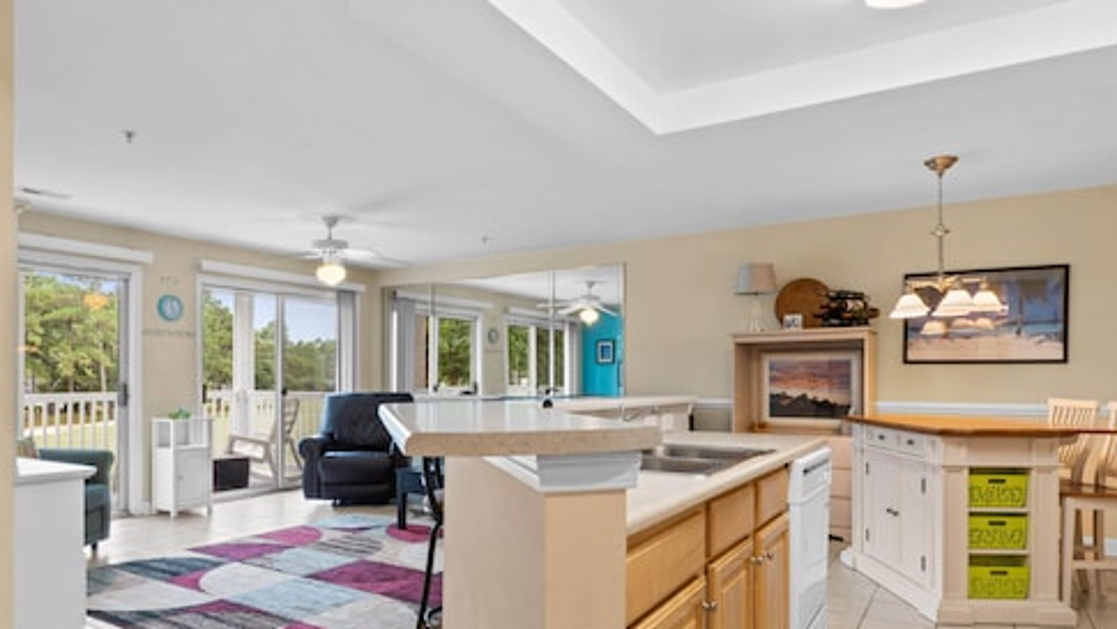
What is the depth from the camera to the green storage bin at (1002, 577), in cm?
339.8
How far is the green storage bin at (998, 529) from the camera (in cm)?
340.4
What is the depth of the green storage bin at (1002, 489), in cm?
340.4
